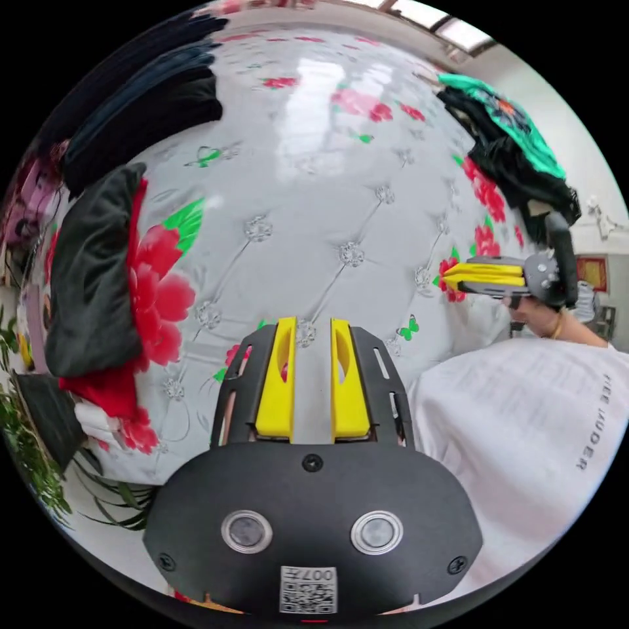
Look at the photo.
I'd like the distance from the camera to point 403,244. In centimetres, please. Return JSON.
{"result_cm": 23.9}
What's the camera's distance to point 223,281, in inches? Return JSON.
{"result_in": 7.8}
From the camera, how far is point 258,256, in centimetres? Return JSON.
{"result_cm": 20.5}
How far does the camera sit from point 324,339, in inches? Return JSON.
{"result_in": 8.8}
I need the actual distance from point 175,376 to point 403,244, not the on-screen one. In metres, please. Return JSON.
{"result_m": 0.367}
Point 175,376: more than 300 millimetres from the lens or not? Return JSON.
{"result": false}
